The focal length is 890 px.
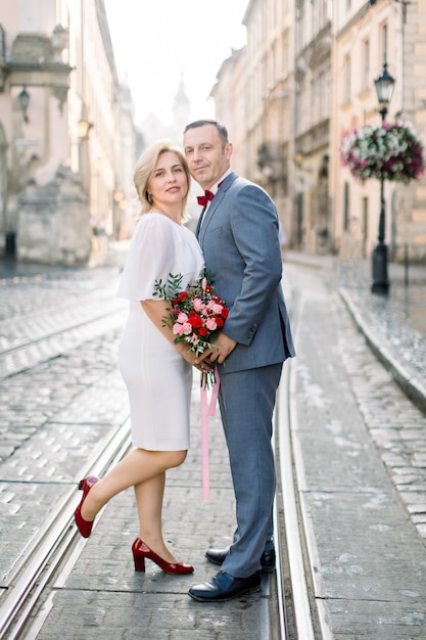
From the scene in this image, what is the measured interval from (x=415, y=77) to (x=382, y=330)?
16.3 metres

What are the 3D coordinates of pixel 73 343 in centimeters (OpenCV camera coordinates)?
(-174, 29, 1110)

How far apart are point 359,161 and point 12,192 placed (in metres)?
15.8

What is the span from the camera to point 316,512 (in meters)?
4.64

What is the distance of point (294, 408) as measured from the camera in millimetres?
7336

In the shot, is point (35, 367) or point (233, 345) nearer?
point (233, 345)

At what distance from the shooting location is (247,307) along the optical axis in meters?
3.46

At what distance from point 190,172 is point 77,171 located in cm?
2915

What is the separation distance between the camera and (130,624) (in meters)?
3.34

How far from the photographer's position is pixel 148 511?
383 centimetres

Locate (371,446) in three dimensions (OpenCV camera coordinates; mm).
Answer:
(1085, 864, 6117)

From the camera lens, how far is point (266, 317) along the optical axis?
3.61m

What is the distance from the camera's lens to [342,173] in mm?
34531

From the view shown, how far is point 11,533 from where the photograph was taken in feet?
14.0

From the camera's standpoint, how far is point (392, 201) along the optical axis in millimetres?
26250

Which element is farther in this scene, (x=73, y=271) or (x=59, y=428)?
(x=73, y=271)

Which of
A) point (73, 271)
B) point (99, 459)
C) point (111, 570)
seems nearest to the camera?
point (111, 570)

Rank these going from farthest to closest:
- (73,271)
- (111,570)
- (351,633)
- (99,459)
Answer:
(73,271)
(99,459)
(111,570)
(351,633)

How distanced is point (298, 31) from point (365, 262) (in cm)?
2129

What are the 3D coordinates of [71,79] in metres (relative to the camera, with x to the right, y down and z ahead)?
(-4.79, -8.12, 30.14)

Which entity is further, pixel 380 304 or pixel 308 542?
pixel 380 304

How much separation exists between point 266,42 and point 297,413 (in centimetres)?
5305

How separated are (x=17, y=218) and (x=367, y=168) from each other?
47.4ft
